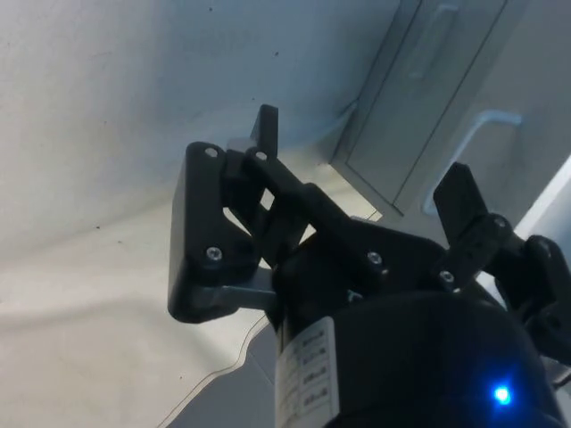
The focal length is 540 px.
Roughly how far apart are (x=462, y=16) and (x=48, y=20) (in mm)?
327

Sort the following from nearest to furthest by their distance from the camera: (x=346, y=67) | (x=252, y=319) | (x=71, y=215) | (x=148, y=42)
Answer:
(x=148, y=42) < (x=71, y=215) < (x=346, y=67) < (x=252, y=319)

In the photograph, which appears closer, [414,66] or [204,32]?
[204,32]

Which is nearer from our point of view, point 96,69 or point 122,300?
point 96,69

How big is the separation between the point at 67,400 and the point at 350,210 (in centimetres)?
40.7

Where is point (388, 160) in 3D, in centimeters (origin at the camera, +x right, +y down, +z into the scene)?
(10.4, -6.6, 56.0)

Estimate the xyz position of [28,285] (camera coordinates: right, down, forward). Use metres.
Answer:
(-0.221, 0.053, 0.469)

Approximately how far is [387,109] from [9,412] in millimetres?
502

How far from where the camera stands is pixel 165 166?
471 mm

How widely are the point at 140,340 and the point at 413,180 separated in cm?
35.5

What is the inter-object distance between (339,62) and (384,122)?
0.080 m

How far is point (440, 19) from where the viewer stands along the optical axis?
0.477 meters

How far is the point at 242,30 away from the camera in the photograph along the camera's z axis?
425 mm

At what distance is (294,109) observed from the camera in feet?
1.710

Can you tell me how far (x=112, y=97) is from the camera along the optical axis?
397 millimetres

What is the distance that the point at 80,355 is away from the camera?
57.9 cm

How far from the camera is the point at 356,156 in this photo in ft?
1.948

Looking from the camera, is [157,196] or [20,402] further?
[20,402]

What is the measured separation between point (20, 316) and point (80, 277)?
60mm

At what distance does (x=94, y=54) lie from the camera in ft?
1.204

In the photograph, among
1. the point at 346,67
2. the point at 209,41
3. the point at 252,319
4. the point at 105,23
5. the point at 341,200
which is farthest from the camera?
the point at 252,319

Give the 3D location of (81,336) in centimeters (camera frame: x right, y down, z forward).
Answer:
(-21.1, 11.6, 56.0)

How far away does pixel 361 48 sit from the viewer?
52.0 centimetres
